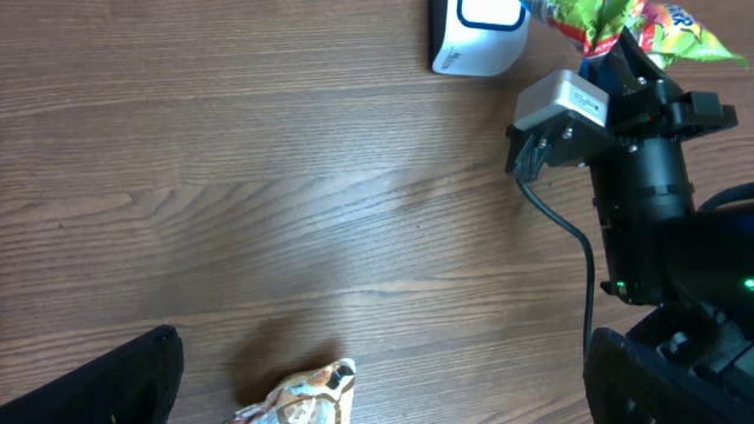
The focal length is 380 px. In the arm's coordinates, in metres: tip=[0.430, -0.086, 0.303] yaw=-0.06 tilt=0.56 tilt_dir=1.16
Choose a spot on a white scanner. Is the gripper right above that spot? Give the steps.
White scanner: pixel (477, 27)
Going straight down, the gripper lands at: (314, 264)
Offset right in the picture ≈ 0.149 m
Offset up in the picture ≈ 0.237 m
Picture right, in the arm's axes = (cos(yaw), sin(yaw)) = (cos(-0.06), sin(-0.06)) = (0.998, -0.060)
Picture up, in the arm's axes = (-sin(yaw), cos(yaw)) = (0.060, 0.998)
Move = offset right × picture right + offset up × picture up = 0.149 × (0.998, -0.060) + 0.237 × (0.060, 0.998) = (0.163, 0.228) m
New position = tip + move = (0.430, -0.086) + (0.163, 0.228) = (0.593, 0.142) m
Length of the move = √(0.163² + 0.228²) = 0.280 m
Lined up (within 0.02 m)? 0.280 ≥ 0.02, so no
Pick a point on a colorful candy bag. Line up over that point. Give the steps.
Colorful candy bag: pixel (674, 39)
Going straight down, the gripper lands at: (314, 264)
Offset right in the picture ≈ 0.255 m
Offset up in the picture ≈ 0.181 m
Picture right, in the arm's axes = (cos(yaw), sin(yaw)) = (cos(-0.06), sin(-0.06)) = (0.998, -0.060)
Picture up, in the arm's axes = (-sin(yaw), cos(yaw)) = (0.060, 0.998)
Move = offset right × picture right + offset up × picture up = 0.255 × (0.998, -0.060) + 0.181 × (0.060, 0.998) = (0.265, 0.165) m
New position = tip + move = (0.430, -0.086) + (0.265, 0.165) = (0.695, 0.079) m
Length of the move = √(0.265² + 0.165²) = 0.312 m
Lined up before the move (within 0.02 m)? 0.312 ≥ 0.02, so no
